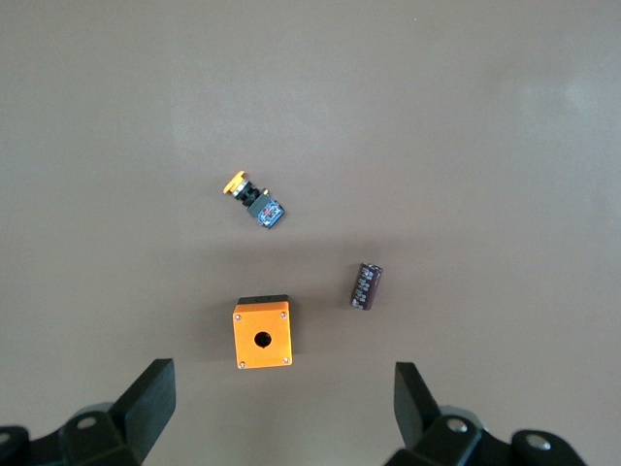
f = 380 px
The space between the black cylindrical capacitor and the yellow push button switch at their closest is 9.0 cm.
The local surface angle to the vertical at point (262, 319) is 86°.
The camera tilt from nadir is 10°.
